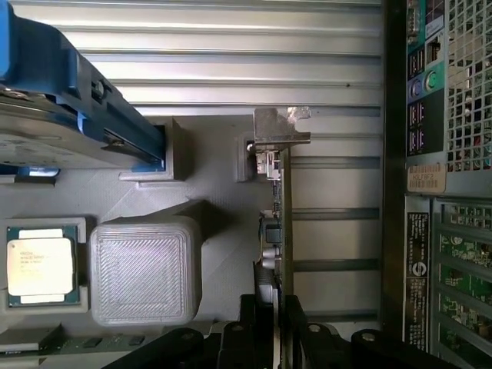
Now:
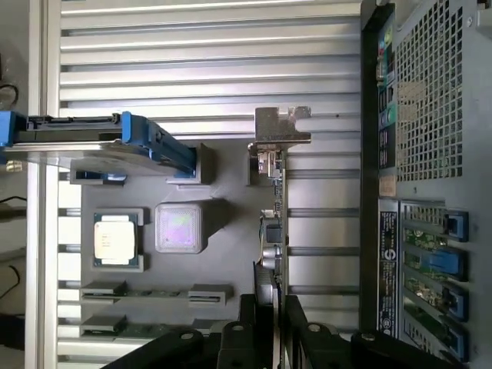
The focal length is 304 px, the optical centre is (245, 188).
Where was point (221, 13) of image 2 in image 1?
out of view
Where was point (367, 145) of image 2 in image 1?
[391, 125]
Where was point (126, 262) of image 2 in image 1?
[60, 298]
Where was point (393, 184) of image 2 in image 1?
[439, 175]
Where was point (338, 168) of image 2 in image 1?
[352, 155]
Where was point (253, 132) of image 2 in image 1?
[240, 107]
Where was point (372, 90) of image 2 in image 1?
[401, 49]
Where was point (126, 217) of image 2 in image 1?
[59, 231]
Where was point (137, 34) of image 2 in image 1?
out of view
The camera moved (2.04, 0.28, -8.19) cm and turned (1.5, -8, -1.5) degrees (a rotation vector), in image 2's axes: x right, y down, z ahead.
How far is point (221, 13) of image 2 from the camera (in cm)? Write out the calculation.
In image 1: out of view, so can't triangulate
Estimated depth ~ 31.0 cm
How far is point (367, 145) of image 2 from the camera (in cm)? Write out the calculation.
In image 1: (391, 125)
Lens distortion: small
Corrected for the turn = (391, 125) rotated by (-1.5, 8, 1.5) degrees = (448, 133)
Disparity in x = 448 - 367 = 81 px
Pixels from centre = 448 - 245 = 203 px
Depth = (focal length * move right - pixels from centre * move ahead) / disparity = (304 * 2.04 - 203 * (-8.19)) / 81 = (620.16 - (-1662.57)) / 81 = 2282.73 / 81 = 28.2 cm
